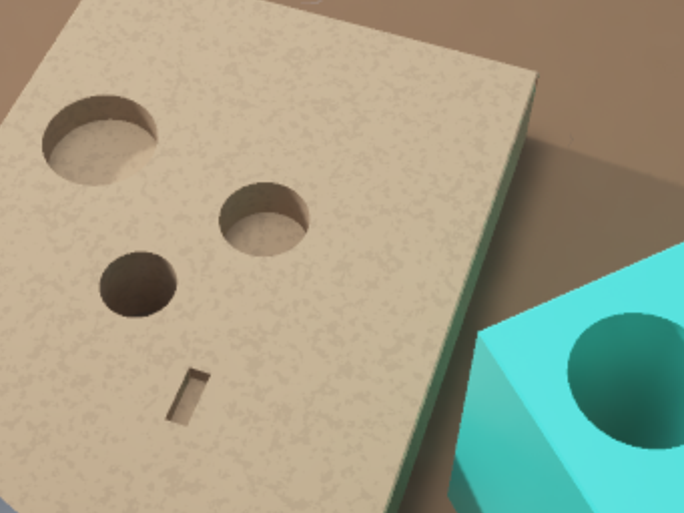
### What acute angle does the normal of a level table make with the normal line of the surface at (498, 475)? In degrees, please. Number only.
90

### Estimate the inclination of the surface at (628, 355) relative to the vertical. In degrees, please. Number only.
0

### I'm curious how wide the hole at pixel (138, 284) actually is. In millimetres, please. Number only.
16

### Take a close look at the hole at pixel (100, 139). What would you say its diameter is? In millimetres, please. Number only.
26

